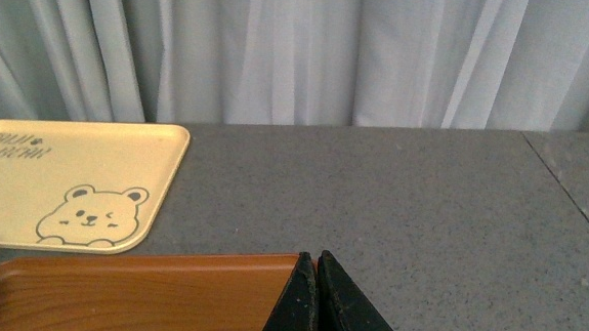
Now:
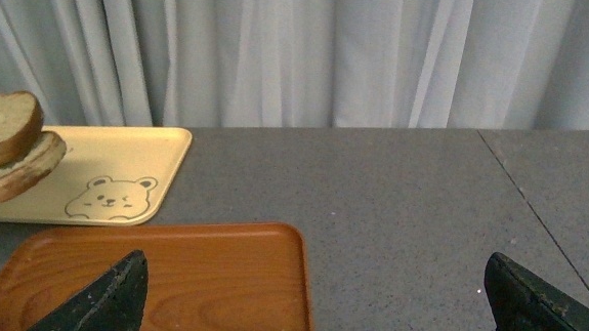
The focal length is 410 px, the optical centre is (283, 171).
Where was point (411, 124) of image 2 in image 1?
[444, 124]
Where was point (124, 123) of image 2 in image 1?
[111, 117]
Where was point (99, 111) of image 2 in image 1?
[82, 103]
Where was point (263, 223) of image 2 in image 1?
[277, 254]
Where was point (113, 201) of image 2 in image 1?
[94, 219]
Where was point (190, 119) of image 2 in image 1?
[187, 113]
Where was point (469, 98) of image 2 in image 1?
[515, 96]
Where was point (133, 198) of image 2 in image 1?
[119, 215]
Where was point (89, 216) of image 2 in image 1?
[65, 239]
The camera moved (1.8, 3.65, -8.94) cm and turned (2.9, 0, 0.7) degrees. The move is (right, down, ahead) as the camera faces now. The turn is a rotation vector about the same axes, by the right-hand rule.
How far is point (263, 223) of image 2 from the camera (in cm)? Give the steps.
In image 1: (277, 254)
Lens distortion: small
With the camera's turn undone = (277, 254) rotated by (-2.9, 0, -0.7) degrees = (278, 276)
Disparity in y = 276 - 223 = 53 px
Pixels from centre = 276 - 171 = 105 px
Depth = (focal length * move down - pixels from centre * move ahead) / disparity = (410 * 3.65 - 105 * (-8.94)) / 53 = (1496.5 - (-938.7)) / 53 = 2435.2 / 53 = 45.9 cm
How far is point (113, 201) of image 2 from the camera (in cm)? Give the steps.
In image 1: (94, 219)
Lens distortion: small
With the camera's turn undone = (94, 219) rotated by (-2.9, 0, -0.7) degrees = (93, 243)
Disparity in y = 243 - 201 = 42 px
Pixels from centre = 243 - 171 = 72 px
Depth = (focal length * move down - pixels from centre * move ahead) / disparity = (410 * 3.65 - 72 * (-8.94)) / 42 = (1496.5 - (-643.68)) / 42 = 2140.18 / 42 = 51.0 cm
